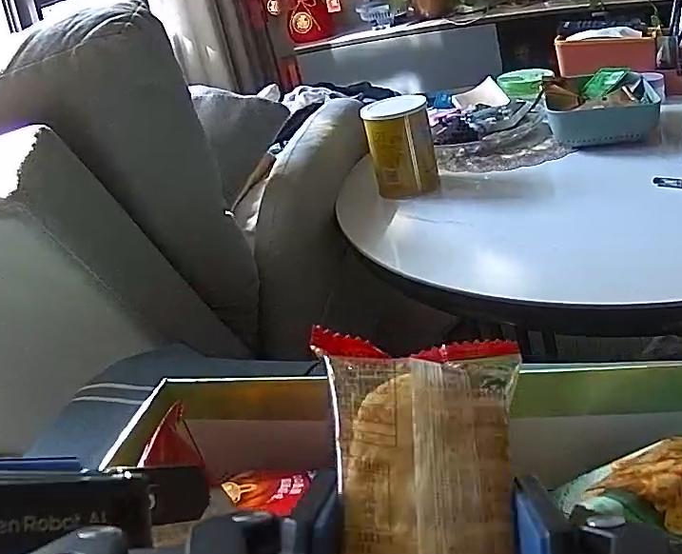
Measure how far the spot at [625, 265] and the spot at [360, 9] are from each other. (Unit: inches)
They're about 72 inches apart.
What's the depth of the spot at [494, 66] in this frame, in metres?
It's about 2.09 metres away.
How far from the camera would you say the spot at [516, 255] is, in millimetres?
675 millimetres.
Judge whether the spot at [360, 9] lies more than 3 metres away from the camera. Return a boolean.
false
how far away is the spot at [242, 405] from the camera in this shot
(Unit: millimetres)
It's roughly 306 millimetres from the lens.
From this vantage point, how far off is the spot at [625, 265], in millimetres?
Looks like 608 millimetres.
